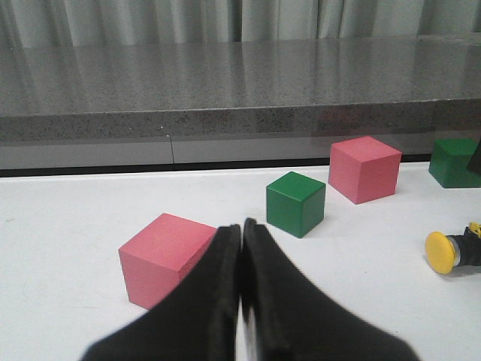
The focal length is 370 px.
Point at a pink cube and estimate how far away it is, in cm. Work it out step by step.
Position in the image: (169, 256)
Edge pixels: (126, 288), (193, 221)
Span in pixels = sqrt((193 - 126)**2 + (288 - 221)**2) = 95 px
Actual span ~ 8.1 cm
Distance from the camera = focal length * actual span / span in pixels = 370 * 8.1 / 95 = 31.5 cm
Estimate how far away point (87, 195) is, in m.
0.508
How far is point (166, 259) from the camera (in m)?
0.295
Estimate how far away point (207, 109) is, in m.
0.517
